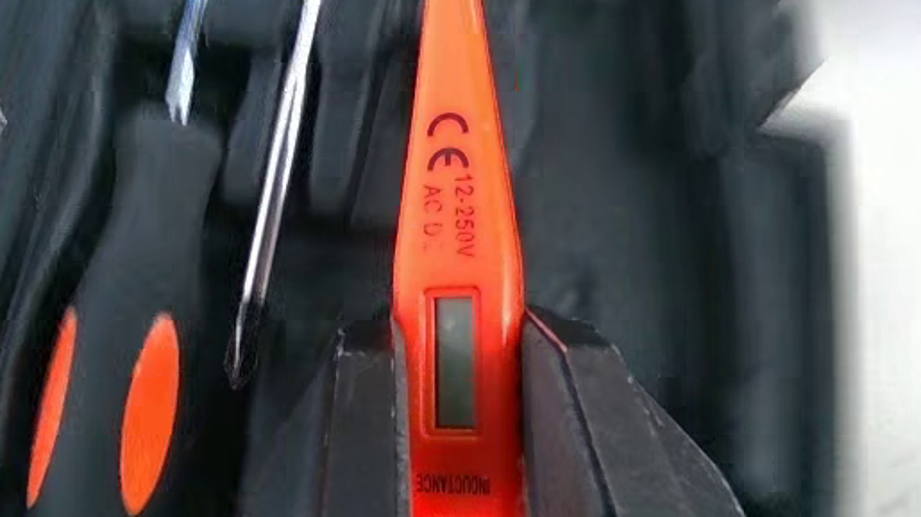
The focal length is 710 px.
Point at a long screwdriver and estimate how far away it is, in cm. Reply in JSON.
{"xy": [458, 269], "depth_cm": 9.4}
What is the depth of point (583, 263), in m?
0.13
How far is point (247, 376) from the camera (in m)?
0.13
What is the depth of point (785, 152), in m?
0.13
